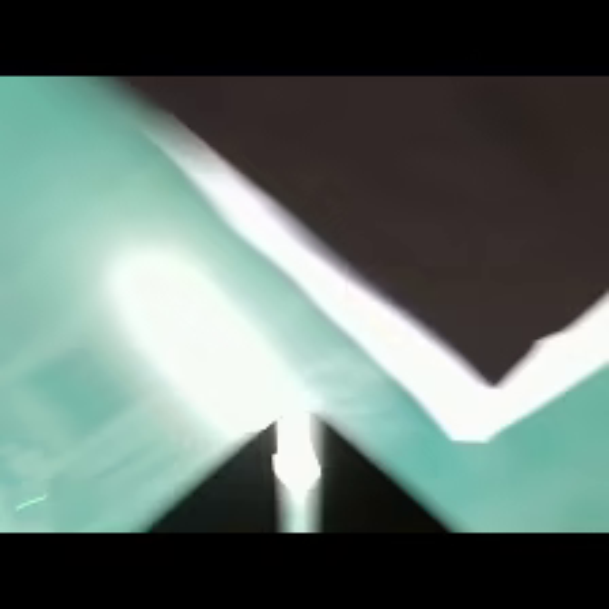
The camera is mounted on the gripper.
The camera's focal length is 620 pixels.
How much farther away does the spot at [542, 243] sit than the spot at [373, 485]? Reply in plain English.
My estimate is 0.236 meters.

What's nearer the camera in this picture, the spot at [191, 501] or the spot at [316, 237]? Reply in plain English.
The spot at [191, 501] is in front.

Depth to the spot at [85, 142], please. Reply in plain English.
Somewhere near 0.387 meters.

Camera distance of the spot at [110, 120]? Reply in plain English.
Estimated at 0.381 meters.

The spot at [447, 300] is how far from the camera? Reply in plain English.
Maybe 0.375 meters.

